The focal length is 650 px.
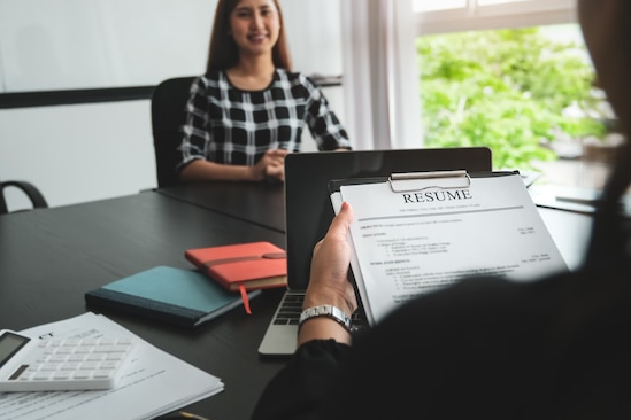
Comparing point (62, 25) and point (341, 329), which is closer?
point (341, 329)

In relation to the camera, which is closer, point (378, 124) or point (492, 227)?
point (492, 227)

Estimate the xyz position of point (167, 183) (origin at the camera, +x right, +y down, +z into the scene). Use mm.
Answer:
(-523, -95, 2283)

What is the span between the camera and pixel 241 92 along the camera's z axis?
2.40 meters

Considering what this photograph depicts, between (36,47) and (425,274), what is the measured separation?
2519 mm

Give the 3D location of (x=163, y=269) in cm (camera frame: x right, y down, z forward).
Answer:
(-27, 11, 116)

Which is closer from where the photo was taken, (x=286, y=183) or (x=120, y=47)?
(x=286, y=183)

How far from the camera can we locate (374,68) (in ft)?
11.8

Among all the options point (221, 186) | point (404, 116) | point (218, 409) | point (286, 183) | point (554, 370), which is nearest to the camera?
point (554, 370)

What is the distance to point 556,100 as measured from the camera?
436cm

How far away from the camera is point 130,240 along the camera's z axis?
143 cm

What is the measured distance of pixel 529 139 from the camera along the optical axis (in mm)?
4213

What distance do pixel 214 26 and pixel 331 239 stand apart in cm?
178

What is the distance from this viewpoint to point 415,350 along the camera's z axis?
0.48 meters

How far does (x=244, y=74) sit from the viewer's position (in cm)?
245

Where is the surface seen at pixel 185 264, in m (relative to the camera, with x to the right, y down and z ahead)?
(-0.25, 0.10, 1.24)

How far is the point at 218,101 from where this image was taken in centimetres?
233

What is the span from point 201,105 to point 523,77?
2885 mm

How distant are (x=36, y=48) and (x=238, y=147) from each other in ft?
3.60

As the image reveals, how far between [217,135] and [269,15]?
484 mm

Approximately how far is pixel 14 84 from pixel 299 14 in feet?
5.56

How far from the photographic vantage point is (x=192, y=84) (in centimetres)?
230

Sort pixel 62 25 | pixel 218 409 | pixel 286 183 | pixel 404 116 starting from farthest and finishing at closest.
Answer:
1. pixel 404 116
2. pixel 62 25
3. pixel 286 183
4. pixel 218 409
